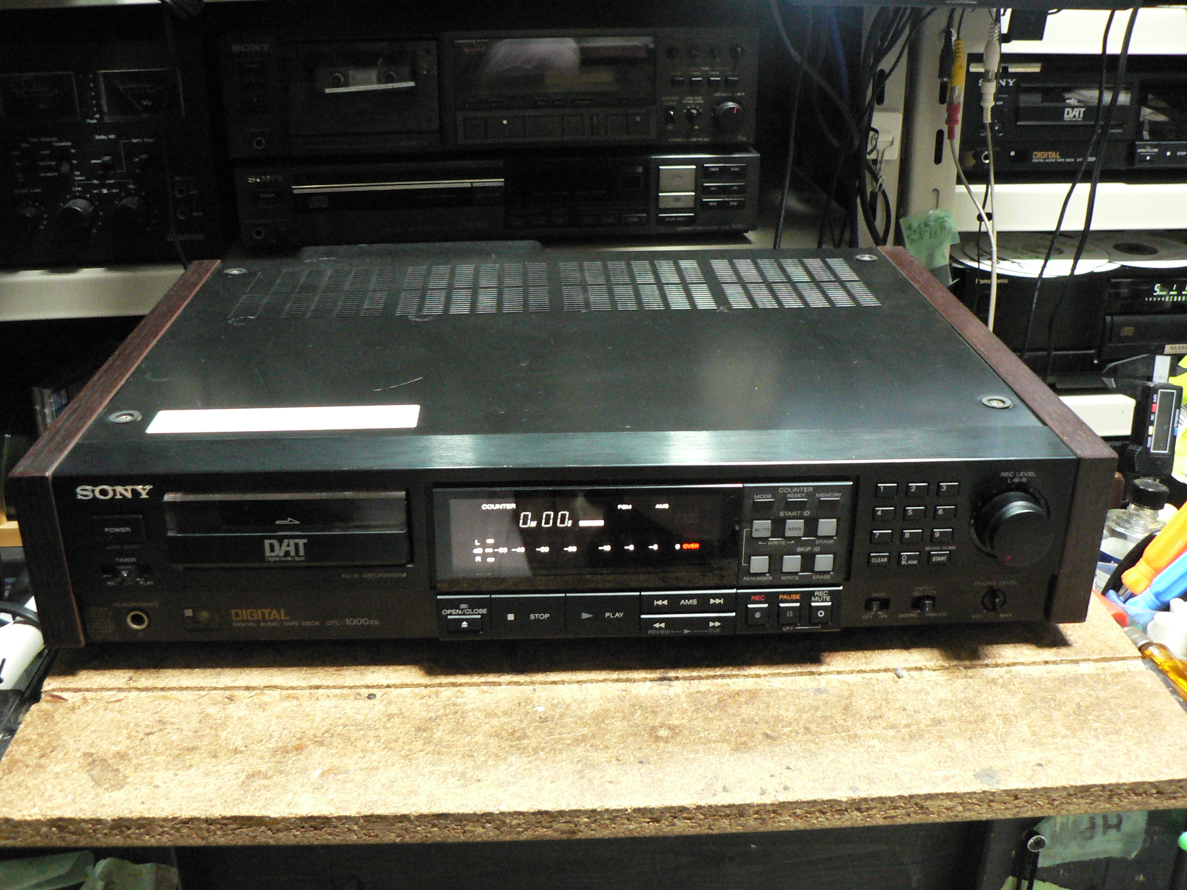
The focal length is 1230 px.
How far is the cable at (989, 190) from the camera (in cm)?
89.4
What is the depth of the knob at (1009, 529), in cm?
53.9
